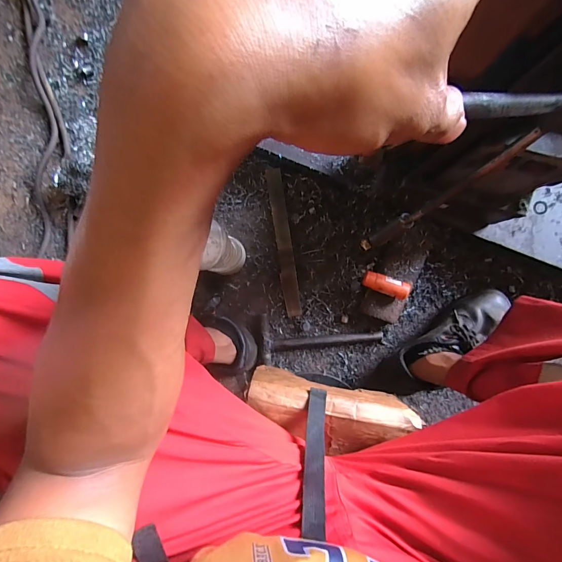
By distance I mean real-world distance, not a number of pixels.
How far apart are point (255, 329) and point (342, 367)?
209mm

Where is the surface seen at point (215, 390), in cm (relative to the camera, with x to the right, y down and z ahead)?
(-8.3, 13.8, 41.8)

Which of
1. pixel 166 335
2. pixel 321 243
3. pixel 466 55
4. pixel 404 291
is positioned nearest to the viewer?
pixel 166 335

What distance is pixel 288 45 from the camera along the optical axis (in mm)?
70

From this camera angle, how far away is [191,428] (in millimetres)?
356

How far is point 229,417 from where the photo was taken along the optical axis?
0.41 metres

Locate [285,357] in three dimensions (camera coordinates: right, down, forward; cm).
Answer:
(1.0, 16.9, 73.1)

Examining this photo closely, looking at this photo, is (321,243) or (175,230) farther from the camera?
(321,243)

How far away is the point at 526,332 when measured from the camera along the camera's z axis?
1.685ft

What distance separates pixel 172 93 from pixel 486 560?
465mm

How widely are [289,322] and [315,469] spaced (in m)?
0.36

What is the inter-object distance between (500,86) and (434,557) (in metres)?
0.46

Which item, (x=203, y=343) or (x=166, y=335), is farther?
(x=203, y=343)

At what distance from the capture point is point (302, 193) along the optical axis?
2.329ft

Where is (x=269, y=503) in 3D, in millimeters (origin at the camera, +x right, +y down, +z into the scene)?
(-13, 241, 359)

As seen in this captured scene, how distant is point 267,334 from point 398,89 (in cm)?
64.7

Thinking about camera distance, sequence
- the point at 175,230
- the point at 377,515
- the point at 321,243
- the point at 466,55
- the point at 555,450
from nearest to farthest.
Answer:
the point at 175,230 → the point at 466,55 → the point at 555,450 → the point at 377,515 → the point at 321,243

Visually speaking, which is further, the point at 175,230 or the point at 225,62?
the point at 175,230

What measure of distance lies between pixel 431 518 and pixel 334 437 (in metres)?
0.17

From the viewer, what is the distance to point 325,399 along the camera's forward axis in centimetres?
49.5

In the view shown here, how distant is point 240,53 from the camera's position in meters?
0.07

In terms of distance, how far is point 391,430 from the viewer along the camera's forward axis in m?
0.49

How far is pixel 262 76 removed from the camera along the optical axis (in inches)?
2.78
